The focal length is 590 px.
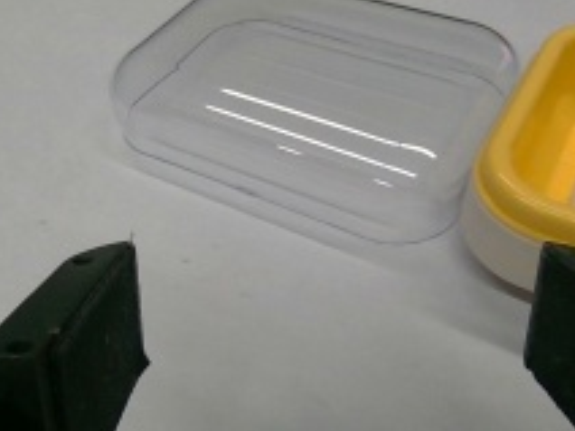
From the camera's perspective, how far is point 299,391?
0.150 meters

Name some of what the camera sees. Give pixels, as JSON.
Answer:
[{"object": "clear lid", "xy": [315, 123]}]

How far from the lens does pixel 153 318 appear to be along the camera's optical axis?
0.168 metres

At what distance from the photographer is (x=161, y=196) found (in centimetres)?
20.1

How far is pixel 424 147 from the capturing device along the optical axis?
0.684 ft

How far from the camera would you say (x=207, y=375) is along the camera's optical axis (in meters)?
0.155

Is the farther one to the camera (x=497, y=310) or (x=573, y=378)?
(x=497, y=310)

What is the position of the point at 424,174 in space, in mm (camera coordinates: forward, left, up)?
(199, -46, 13)

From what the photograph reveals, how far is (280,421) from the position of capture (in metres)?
0.145

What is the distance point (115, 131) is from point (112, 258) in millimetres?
146

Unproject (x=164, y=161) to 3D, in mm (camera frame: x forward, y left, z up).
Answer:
(213, 44, 19)

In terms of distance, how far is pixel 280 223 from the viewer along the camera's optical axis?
0.189m

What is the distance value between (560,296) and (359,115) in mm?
143

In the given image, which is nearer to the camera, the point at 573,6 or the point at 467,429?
the point at 467,429

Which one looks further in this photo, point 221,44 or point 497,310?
point 221,44

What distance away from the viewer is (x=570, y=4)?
10.49 inches

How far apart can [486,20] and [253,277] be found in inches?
6.51

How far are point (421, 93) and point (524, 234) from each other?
0.327 ft
